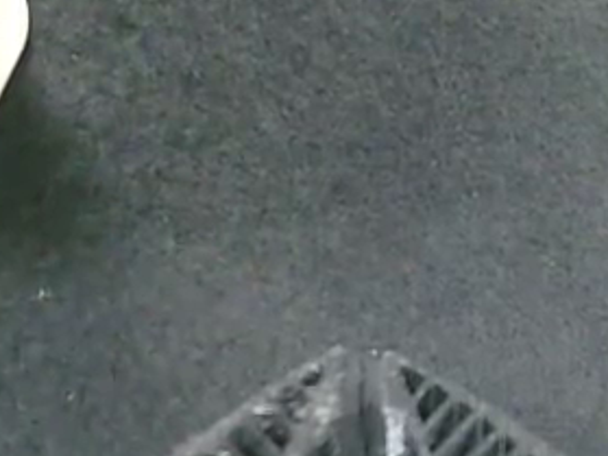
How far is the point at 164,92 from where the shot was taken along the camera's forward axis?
237 mm

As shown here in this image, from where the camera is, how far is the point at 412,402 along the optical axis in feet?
0.410

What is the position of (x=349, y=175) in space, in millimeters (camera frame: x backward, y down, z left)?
(-236, -12, -11)

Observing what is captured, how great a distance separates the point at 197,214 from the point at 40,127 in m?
0.038

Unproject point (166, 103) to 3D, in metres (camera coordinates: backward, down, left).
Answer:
(-0.236, -0.028, 0.031)

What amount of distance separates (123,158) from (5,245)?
3.1 centimetres

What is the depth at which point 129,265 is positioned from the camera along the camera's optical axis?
21.8cm

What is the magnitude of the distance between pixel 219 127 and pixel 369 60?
43 millimetres

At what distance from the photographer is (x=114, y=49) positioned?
0.785ft

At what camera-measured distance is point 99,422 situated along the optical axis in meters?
0.204

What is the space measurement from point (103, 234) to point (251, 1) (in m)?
0.071

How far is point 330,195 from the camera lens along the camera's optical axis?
233 mm

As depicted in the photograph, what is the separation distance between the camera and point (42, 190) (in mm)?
222

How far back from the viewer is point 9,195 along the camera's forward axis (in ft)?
0.725

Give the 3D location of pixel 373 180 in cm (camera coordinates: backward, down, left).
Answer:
(-23.6, -1.2, -1.6)

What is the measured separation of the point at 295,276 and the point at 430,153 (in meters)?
0.048

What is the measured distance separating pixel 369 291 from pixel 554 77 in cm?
8.3

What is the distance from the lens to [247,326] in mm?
216
